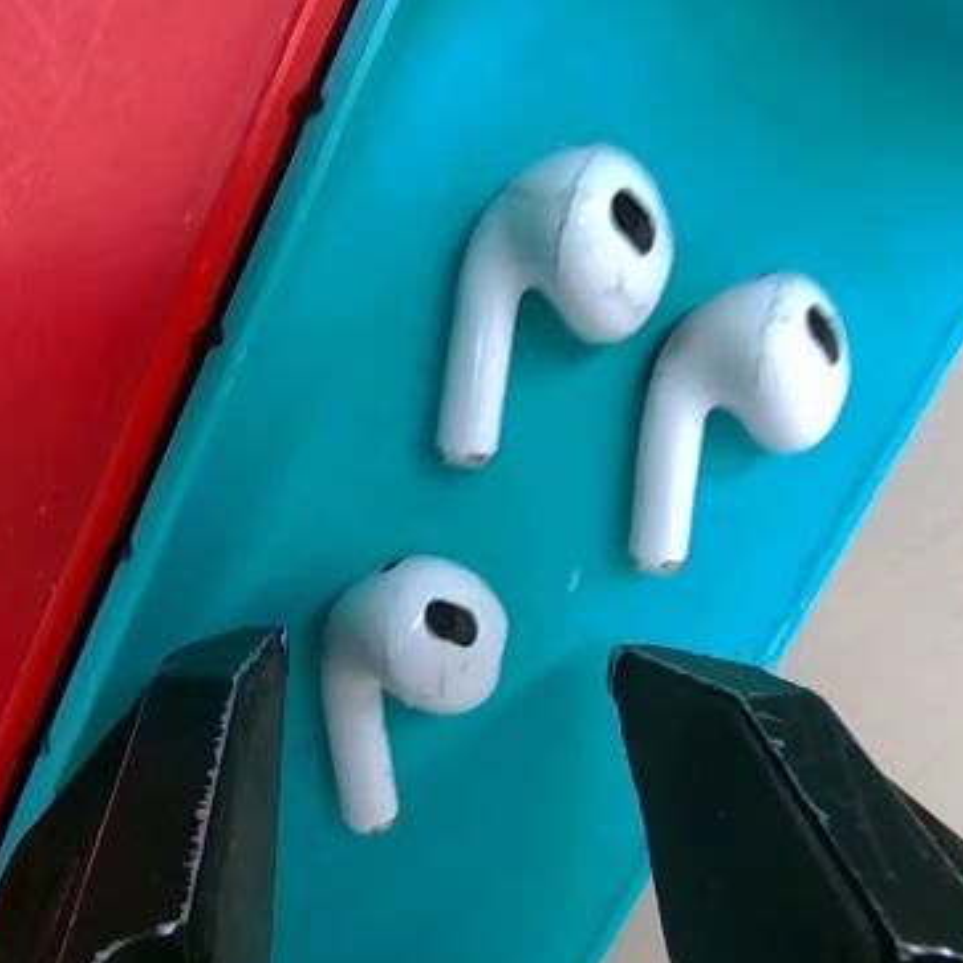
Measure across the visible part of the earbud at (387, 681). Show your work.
Actual span: about 2.3 cm
Edge pixels: (329, 758), (473, 571)
Span in the image = sqrt((473 - 329)^2 + (758 - 571)^2) = 236 px
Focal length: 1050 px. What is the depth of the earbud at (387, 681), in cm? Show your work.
Distance from the camera = focal length * actual span / span in the image = 1050 * 2.3 / 236 = 10.2 cm
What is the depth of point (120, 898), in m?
0.063
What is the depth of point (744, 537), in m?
0.109
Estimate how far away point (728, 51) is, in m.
0.095
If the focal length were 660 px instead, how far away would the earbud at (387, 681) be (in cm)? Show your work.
Distance from the camera = focal length * actual span / span in the image = 660 * 2.3 / 236 = 6.4 cm
